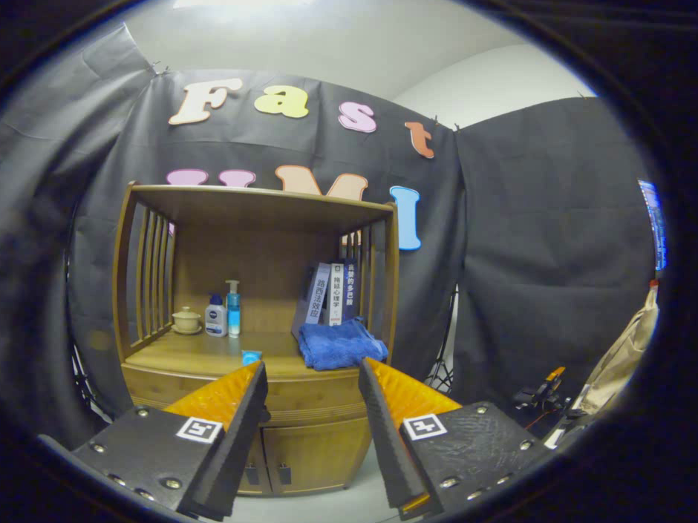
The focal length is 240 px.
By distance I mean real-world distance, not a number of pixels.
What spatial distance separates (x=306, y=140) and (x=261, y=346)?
869 mm

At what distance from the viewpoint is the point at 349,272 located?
66.1 cm

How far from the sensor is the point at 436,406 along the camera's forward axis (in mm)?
83

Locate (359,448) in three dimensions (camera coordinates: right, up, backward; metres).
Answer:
(0.050, -0.541, -0.439)

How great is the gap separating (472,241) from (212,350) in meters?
1.27

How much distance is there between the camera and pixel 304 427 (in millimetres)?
386

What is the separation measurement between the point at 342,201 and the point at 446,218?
2.683 ft

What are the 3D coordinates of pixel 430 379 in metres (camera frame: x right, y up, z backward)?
(0.527, -0.814, -1.273)

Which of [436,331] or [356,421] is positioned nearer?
[356,421]

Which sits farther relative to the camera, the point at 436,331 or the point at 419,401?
the point at 436,331

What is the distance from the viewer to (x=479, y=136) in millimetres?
1201

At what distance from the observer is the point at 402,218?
1015mm

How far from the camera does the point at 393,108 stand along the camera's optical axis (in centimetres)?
112.8

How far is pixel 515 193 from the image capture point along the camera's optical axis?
100.3cm

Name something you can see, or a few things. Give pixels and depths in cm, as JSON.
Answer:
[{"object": "blue towel", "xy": [341, 346], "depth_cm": 45.7}, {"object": "wooden cabinet", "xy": [254, 334], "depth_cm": 65.2}, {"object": "countertop", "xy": [191, 354], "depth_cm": 41.4}]

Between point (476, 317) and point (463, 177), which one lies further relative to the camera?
point (463, 177)

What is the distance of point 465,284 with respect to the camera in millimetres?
1180

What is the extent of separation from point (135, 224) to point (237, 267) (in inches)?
15.78
